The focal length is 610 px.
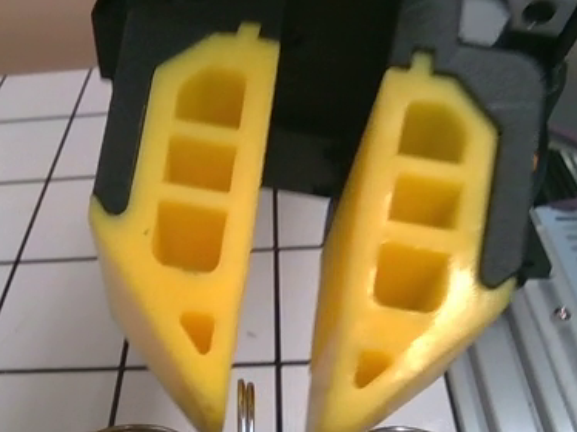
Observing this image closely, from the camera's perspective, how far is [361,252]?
0.317 feet

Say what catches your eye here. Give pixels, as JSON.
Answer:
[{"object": "keyring", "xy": [246, 415]}]

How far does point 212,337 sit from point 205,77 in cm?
4.4

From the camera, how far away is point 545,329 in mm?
387

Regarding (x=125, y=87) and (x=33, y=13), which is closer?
(x=125, y=87)

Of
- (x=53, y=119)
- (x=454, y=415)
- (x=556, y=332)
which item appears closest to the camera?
(x=454, y=415)

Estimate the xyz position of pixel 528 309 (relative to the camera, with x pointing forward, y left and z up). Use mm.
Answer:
(400, -152, -60)

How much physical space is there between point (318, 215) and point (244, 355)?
0.138 m

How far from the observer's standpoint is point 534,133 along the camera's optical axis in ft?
0.347

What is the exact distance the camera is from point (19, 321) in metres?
0.408

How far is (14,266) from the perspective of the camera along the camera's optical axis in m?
0.448

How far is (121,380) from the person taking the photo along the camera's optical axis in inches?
14.56

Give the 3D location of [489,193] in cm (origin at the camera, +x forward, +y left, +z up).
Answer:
(10.2, -3.2, 0.3)

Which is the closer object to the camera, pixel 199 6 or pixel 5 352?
pixel 199 6

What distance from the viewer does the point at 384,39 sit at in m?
0.127

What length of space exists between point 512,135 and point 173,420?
29.6cm

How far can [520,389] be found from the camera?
1.176 feet

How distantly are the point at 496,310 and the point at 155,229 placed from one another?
2.16 inches
